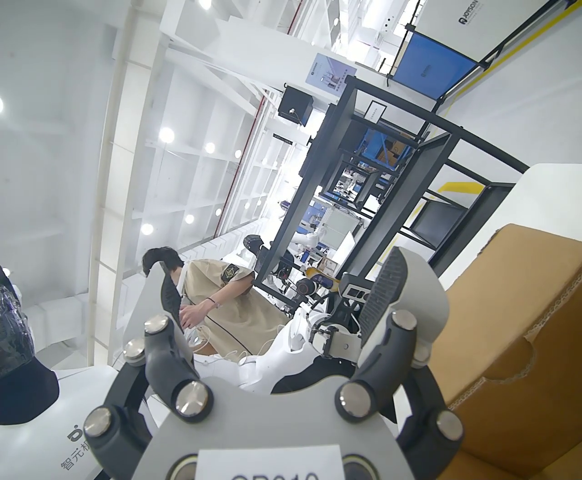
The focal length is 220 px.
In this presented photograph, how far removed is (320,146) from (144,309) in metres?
0.72

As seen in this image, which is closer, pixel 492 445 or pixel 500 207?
pixel 492 445

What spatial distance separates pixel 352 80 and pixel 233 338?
96.4cm

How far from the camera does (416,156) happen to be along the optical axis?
819 mm

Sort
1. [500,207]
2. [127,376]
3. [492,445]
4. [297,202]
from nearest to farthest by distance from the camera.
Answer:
[127,376] < [492,445] < [500,207] < [297,202]

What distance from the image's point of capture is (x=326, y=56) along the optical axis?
295.1 cm

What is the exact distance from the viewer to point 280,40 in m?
3.07

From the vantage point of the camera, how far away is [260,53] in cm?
320.7

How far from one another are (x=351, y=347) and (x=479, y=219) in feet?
3.00

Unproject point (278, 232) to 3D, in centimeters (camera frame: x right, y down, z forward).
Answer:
(-2.8, -1.9, 79.2)

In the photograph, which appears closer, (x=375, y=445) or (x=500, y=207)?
(x=375, y=445)

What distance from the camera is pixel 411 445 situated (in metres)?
0.06

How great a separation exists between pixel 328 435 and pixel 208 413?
30 mm

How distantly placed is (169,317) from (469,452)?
0.36 meters

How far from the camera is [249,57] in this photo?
3.27 meters

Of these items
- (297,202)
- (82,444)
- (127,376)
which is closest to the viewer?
(127,376)

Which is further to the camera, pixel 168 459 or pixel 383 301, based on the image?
pixel 383 301

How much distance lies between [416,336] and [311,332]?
38.2 cm

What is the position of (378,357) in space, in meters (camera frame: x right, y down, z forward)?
(0.026, 0.034, 0.062)

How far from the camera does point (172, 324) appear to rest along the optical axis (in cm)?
7.8

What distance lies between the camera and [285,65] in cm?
315.8

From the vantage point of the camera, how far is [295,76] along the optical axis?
10.384ft

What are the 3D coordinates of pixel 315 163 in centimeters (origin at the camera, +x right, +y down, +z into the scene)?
(9.5, -24.4, 71.4)
